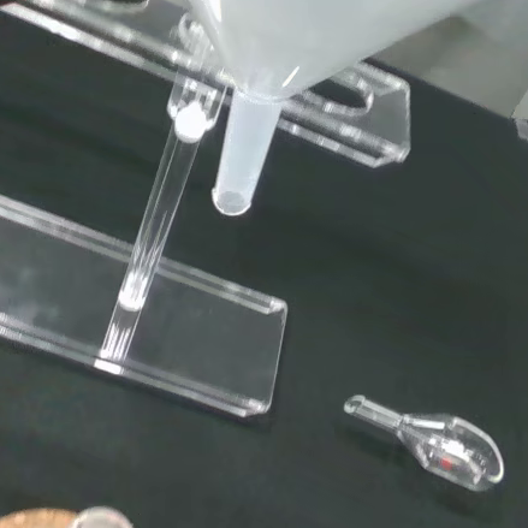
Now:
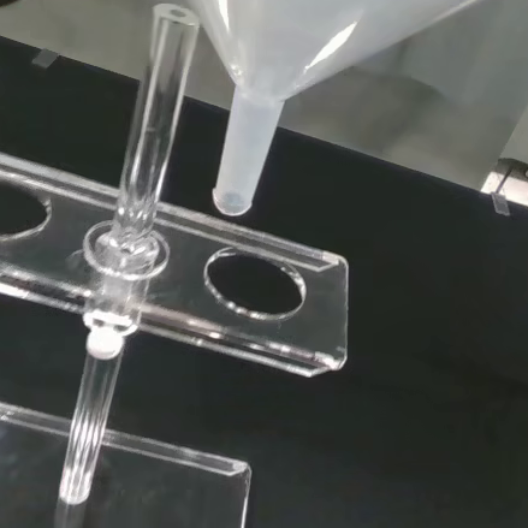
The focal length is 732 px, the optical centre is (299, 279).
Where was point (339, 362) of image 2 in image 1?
[403, 153]
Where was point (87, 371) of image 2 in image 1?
[162, 167]
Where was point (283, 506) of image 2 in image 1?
[315, 342]
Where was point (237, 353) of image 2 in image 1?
[312, 137]
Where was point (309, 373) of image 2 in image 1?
[375, 163]
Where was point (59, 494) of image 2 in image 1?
[118, 299]
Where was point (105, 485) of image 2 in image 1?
[158, 300]
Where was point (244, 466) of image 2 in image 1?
[281, 305]
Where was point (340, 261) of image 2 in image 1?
[401, 87]
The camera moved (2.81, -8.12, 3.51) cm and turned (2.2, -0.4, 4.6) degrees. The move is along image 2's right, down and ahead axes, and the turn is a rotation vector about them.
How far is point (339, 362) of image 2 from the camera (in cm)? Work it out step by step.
Match in image 1: (403, 153)
Lens distortion: small
With the camera's turn undone = (403, 153) rotated by (-2.2, 0.4, -4.6) degrees = (398, 174)
Parallax in y = 174 - 362 = -188 px
Pixels from centre = 174 - 279 = -105 px
Depth = (focal length * move down - pixels from centre * move ahead) / parallax = (732 * (-8.12) - (-105) * 3.51) / (-188) = (-5943.84 - (-368.55)) / (-188) = -5575.29 / (-188) = 29.7 cm
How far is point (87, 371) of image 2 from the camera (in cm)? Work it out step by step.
Match in image 1: (162, 167)
Lens distortion: small
With the camera's turn undone = (162, 167) rotated by (-2.2, 0.4, -4.6) degrees = (161, 207)
Parallax in y = 207 - 371 = -164 px
Pixels from centre = 207 - 279 = -72 px
Depth = (focal length * move down - pixels from centre * move ahead) / parallax = (732 * (-8.12) - (-72) * 3.51) / (-164) = (-5943.84 - (-252.72)) / (-164) = -5691.12 / (-164) = 34.7 cm
